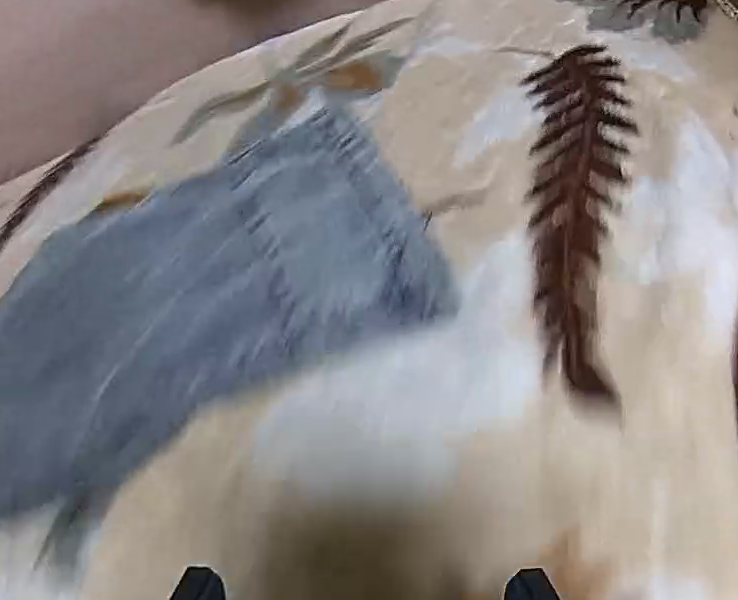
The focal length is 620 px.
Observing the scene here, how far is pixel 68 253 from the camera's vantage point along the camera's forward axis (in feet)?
1.123

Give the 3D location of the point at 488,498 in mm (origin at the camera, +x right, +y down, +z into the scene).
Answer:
(45, 72, 216)

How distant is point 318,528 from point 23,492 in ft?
0.471

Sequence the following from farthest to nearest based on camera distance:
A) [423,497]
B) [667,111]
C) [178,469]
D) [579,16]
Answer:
[579,16], [667,111], [178,469], [423,497]

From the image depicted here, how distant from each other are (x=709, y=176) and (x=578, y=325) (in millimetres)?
123

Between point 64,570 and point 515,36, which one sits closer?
point 64,570

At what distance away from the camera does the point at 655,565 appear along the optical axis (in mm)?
184

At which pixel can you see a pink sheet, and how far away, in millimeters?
(28, 113), 483 millimeters

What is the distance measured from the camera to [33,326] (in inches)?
11.92

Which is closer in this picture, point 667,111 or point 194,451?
point 194,451

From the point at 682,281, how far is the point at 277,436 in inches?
7.54

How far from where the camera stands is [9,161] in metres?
0.507

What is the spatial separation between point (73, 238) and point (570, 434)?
0.309 meters

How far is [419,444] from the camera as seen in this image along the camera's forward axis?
0.775 ft

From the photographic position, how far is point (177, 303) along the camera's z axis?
0.306 meters

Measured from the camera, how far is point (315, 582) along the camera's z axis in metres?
0.209

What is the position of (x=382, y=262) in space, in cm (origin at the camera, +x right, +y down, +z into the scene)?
(0.6, -1.8, 28.6)

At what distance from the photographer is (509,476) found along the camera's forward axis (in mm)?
220
